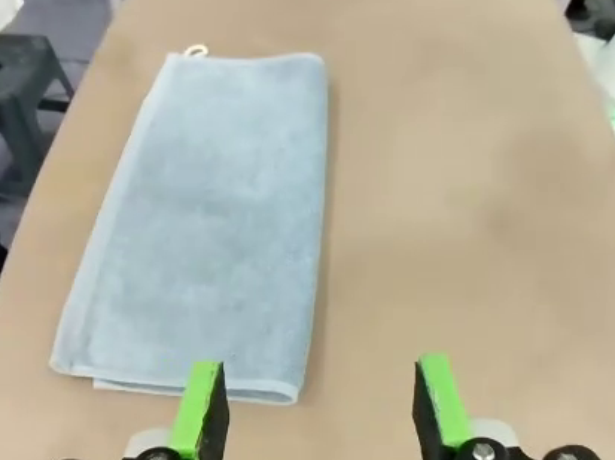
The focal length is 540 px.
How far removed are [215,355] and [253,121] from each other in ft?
0.760

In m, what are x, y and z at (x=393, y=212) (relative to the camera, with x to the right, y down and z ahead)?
(0.075, -0.016, 0.464)

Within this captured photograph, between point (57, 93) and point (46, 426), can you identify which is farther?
point (57, 93)

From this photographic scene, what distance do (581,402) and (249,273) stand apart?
0.939 ft

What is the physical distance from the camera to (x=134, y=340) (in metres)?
0.379

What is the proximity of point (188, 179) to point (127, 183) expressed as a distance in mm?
54

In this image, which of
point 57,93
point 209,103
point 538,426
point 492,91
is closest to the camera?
point 538,426

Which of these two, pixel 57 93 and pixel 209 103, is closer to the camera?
pixel 209 103

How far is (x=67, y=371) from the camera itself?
1.179 feet

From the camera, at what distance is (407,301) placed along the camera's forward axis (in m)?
0.417

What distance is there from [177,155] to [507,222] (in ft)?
0.998

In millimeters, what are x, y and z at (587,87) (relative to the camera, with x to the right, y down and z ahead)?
(349, -181, 598)

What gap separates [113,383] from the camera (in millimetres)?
360

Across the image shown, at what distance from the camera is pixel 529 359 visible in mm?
396

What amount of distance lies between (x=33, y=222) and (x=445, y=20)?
1.736 feet

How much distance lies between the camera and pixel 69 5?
202.5 cm

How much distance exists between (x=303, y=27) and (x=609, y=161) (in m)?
0.379

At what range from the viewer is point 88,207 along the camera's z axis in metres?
0.440

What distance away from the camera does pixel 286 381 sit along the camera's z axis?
1.181 ft

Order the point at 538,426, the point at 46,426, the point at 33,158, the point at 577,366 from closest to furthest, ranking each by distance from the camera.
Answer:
the point at 46,426 → the point at 538,426 → the point at 577,366 → the point at 33,158

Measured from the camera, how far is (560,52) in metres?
0.631

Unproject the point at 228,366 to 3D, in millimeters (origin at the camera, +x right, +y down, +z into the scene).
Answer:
(-56, 97, 373)

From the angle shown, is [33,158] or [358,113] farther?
[33,158]
